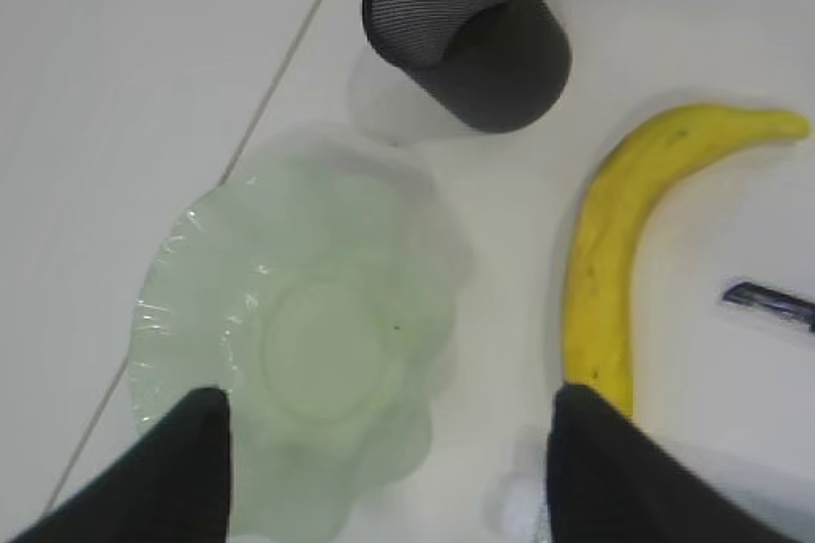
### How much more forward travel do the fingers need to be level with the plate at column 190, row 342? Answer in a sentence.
Ignoring sideways offset, the plate at column 190, row 342 is ahead of the fingertips along the gripper's pointing direction by 13.7 in.

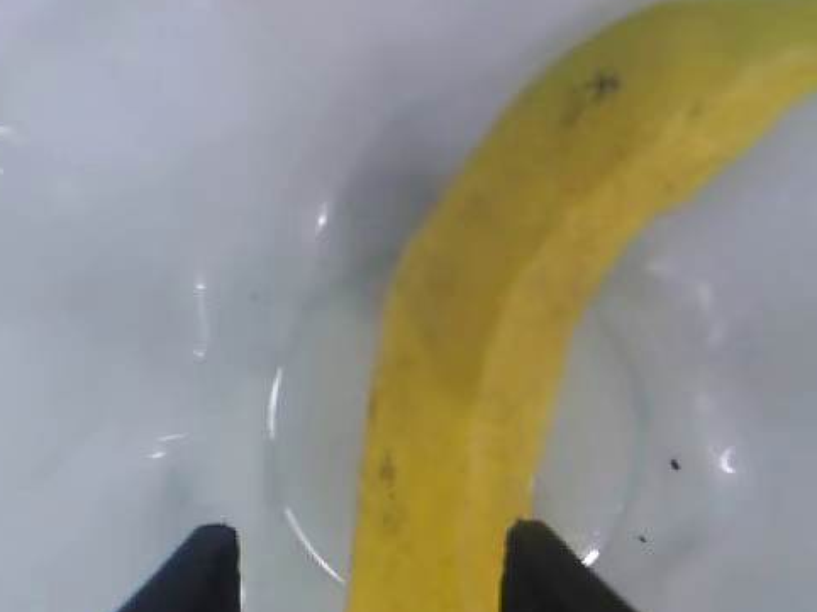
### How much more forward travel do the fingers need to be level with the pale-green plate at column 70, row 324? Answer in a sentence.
Ignoring sideways offset, the pale-green plate at column 70, row 324 is ahead of the fingertips along the gripper's pointing direction by 2.2 in.

